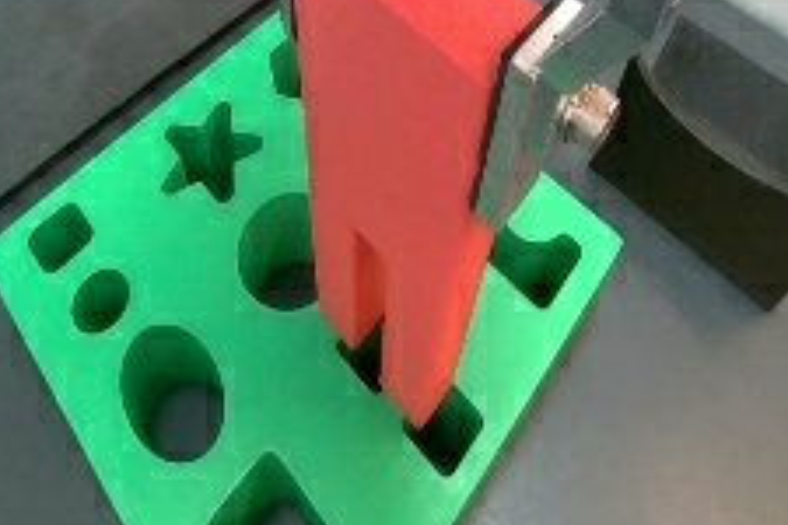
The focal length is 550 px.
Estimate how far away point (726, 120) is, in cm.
36.6
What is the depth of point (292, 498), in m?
0.250
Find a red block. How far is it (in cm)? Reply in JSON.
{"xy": [404, 33], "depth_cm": 12.2}
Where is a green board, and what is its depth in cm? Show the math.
Pixel: (145, 278)
Edges: (33, 209), (480, 477)
Apparent size = sqrt((480 - 33)**2 + (477 - 209)**2) = 521 px
Actual size ~ 24.2 cm
Distance = focal length * actual size / apparent size = 550 * 24.2 / 521 = 25.5 cm
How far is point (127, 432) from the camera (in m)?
0.230
